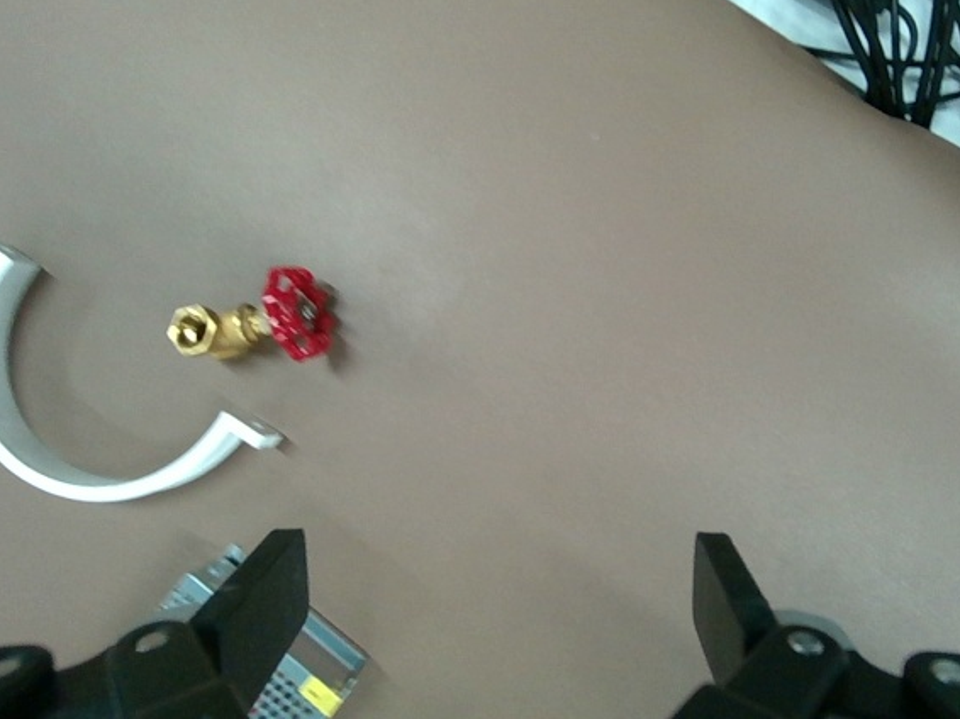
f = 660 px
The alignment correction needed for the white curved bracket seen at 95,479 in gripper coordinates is 9.4 inches left and 1.7 inches down.
